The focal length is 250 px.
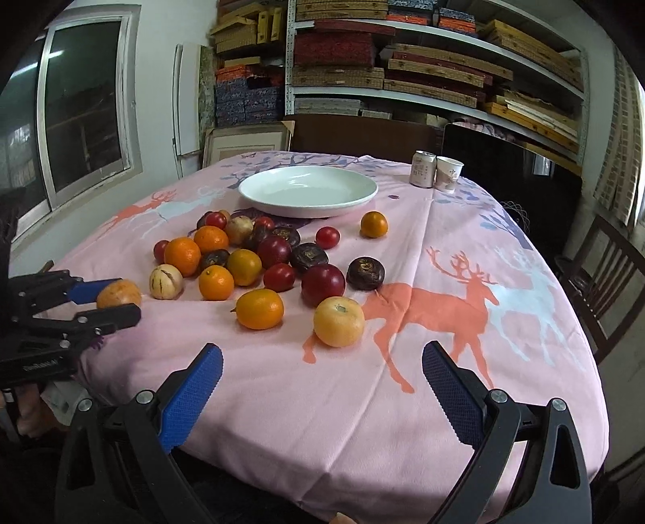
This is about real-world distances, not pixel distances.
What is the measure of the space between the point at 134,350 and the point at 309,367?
0.15 m

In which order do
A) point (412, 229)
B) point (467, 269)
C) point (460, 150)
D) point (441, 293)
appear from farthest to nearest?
1. point (460, 150)
2. point (412, 229)
3. point (467, 269)
4. point (441, 293)

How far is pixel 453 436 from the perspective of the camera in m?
0.12

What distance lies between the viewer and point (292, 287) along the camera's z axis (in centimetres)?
25.0

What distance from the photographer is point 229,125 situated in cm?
145.2

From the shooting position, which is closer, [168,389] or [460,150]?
[168,389]

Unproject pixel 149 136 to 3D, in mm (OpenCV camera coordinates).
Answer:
(-1039, -819, 1029)

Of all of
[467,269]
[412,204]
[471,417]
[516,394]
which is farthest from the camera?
[412,204]

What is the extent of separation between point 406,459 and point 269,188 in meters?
0.49

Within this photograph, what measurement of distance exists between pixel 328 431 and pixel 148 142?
1643mm

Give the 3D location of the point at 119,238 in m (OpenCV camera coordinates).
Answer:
(-0.356, -0.063, 0.320)

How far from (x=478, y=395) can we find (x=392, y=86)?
146.6 cm

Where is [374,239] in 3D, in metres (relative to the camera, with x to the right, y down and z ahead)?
(0.070, -0.049, 0.342)

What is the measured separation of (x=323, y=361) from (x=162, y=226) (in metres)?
0.36

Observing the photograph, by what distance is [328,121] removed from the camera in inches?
48.53

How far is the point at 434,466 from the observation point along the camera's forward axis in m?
0.11

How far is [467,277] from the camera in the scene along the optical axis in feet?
0.91

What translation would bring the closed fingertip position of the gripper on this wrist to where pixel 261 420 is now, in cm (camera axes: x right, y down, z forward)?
(-4.0, 5.4, 0.2)

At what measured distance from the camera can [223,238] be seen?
0.927 feet

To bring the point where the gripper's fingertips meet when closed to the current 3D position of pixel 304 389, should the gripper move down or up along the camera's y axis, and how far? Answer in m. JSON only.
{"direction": "down", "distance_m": 0.042}

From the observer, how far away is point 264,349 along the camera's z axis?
0.18m

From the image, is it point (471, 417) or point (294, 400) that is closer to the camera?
point (471, 417)

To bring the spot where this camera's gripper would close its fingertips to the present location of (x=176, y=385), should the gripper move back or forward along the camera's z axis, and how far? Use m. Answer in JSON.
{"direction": "back", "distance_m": 0.057}

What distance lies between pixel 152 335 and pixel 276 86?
1658 millimetres

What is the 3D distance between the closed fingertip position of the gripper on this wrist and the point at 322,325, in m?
0.06

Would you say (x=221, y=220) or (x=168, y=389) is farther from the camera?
(x=221, y=220)

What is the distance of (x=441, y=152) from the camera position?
108.2cm
